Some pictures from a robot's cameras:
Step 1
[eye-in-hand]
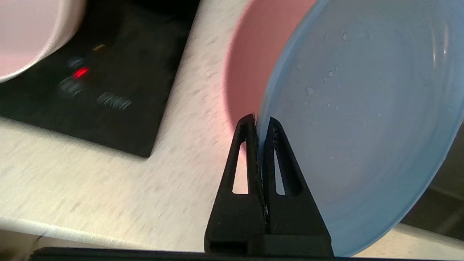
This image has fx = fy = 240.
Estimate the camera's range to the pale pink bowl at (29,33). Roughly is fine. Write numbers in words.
Fifteen centimetres

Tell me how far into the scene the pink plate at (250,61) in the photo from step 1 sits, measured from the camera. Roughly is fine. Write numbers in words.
Nineteen centimetres

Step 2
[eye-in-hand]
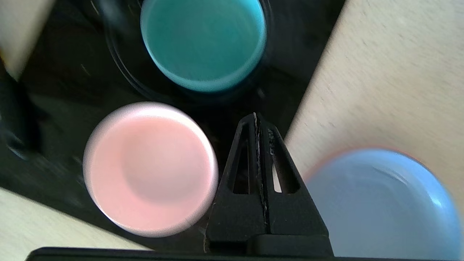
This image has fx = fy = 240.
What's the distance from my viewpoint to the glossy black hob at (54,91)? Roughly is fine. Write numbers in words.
Twenty-six centimetres

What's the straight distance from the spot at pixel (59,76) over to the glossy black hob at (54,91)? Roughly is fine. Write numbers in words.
Two centimetres

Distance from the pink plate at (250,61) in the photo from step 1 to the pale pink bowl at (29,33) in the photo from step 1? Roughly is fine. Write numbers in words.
Fifteen centimetres

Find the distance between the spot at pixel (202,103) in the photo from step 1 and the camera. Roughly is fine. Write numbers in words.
Twenty centimetres

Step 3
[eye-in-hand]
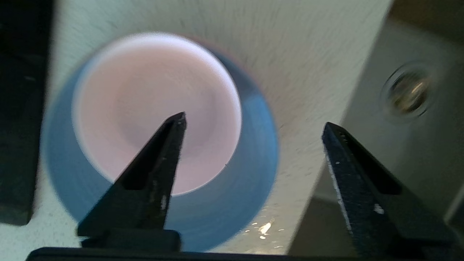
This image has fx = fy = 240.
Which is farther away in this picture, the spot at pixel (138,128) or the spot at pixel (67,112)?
The spot at pixel (138,128)

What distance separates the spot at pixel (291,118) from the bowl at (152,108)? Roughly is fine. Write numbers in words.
Thirteen centimetres

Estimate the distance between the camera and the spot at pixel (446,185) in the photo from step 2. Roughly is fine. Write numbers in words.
Twenty-nine centimetres

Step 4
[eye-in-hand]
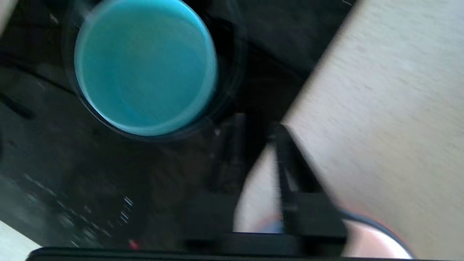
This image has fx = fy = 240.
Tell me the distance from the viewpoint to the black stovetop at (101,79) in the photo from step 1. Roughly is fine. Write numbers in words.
Eighteen centimetres

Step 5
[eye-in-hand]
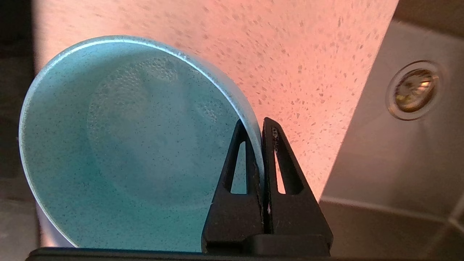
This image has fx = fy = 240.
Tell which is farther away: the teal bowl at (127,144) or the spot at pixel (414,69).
The spot at pixel (414,69)

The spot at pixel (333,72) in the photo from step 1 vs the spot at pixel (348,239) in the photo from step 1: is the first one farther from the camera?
Nope

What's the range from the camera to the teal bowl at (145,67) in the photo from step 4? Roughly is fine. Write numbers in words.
Twenty-two centimetres

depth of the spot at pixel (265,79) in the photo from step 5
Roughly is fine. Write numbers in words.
Twenty-one centimetres

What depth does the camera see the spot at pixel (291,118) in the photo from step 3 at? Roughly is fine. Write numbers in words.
Twenty-four centimetres

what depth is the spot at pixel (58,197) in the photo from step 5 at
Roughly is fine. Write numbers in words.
Fifteen centimetres

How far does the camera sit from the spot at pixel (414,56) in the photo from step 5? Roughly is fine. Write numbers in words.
Forty-four centimetres

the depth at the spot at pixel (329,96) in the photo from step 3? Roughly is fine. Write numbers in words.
Twenty-four centimetres

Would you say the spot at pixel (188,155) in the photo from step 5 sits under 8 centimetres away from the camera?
Nope

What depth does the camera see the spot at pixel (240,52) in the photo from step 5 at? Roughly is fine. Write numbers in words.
Twenty centimetres

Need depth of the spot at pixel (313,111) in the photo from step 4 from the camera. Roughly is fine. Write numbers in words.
Twenty-three centimetres

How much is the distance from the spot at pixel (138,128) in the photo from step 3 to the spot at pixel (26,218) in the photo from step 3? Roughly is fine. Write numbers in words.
Fourteen centimetres

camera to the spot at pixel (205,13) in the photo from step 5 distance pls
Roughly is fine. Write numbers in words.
Nineteen centimetres

